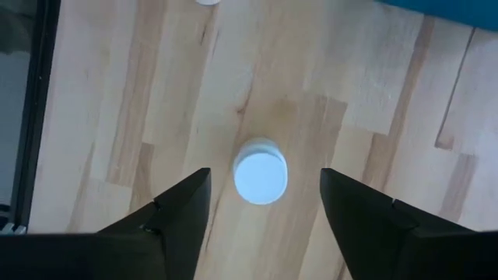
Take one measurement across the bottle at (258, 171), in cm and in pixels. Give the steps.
Real span: about 3.7 cm
Edge pixels: (232, 171), (287, 171)
Apparent span = 287 - 232 = 55 px
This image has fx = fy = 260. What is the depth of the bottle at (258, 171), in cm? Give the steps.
Depth = focal length * real span / apparent span = 260 * 3.7 / 55 = 17.5 cm
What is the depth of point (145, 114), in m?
0.238
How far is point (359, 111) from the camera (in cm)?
23.0
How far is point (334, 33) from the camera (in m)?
0.223
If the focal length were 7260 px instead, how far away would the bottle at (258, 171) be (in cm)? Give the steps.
Depth = focal length * real span / apparent span = 7260 * 3.7 / 55 = 488.4 cm
